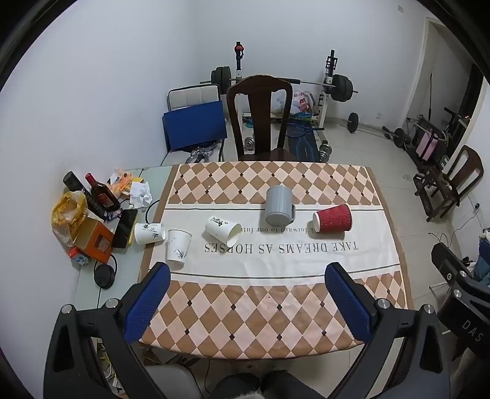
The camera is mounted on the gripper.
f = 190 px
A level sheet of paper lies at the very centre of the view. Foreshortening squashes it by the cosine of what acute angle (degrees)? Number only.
38
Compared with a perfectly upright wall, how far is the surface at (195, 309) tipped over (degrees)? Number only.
90
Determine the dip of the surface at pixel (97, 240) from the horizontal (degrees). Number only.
89
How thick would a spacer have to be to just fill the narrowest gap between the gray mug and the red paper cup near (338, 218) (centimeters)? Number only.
5.6
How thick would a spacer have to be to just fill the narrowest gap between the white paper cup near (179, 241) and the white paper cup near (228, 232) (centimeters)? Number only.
4.5
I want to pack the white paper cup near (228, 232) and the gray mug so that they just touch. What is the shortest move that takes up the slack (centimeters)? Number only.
7.3
